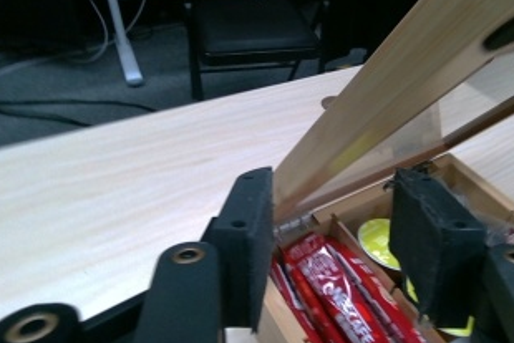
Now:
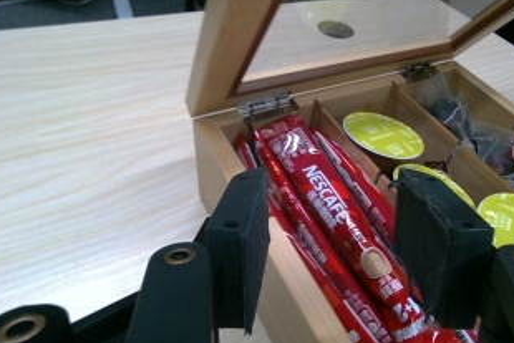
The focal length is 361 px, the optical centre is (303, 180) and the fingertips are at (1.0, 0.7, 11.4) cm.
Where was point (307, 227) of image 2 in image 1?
out of view
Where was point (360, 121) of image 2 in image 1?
[373, 232]
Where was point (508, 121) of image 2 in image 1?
[501, 213]
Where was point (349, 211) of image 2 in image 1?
[373, 334]
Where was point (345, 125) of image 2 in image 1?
[360, 238]
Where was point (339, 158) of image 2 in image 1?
[358, 277]
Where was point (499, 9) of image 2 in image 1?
[498, 114]
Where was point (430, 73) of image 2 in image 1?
[429, 169]
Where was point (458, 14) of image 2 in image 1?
[453, 112]
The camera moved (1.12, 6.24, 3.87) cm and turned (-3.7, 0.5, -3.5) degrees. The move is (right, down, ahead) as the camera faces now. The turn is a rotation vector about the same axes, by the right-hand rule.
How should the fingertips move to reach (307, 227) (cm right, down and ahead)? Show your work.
Match in image 1: out of view, so can't triangulate
Depth ≈ 17.9 cm
Right of the camera = (x - centre x) × depth / focal length = (307 - 303) × 17.9 / 361 = 0.2 cm
Down from the camera = (y - centre y) × depth / focal length = (227 - 180) × 17.9 / 361 = 2.3 cm
Offset = (right, down, depth) - fingertips = (0.2, 2.3, 17.9) - (1.0, 0.7, 11.4) = (-0.8, 1.6, 6.5) cm
Is that point where the fingertips would close? no
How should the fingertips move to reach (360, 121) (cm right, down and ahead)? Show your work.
Match in image 1: (373, 232)
Lens distortion: small
Without the rotation = (373, 232) rotated by (3.7, -0.5, 3.5) degrees = (367, 212)
Parallax in y = 212 - 121 = 91 px
Pixels from centre = 212 - 180 = 32 px
Depth = (focal length × move down - pixels from centre × move ahead) / parallax = (361 × 6.24 - 32 × 3.87) / 91 = (2252.64 - 123.84) / 91 = 2128.8 / 91 = 23.4 cm
Right of the camera = (x - centre x) × depth / focal length = (360 - 303) × 23.4 / 361 = 3.7 cm
Down from the camera = (y - centre y) × depth / focal length = (121 - 180) × 23.4 / 361 = -3.8 cm
Offset = (right, down, depth) - fingertips = (3.7, -3.8, 23.4) - (1.0, 0.7, 11.4) = (2.7, -4.5, 12.0) cm
Is that point where the fingertips would close? no
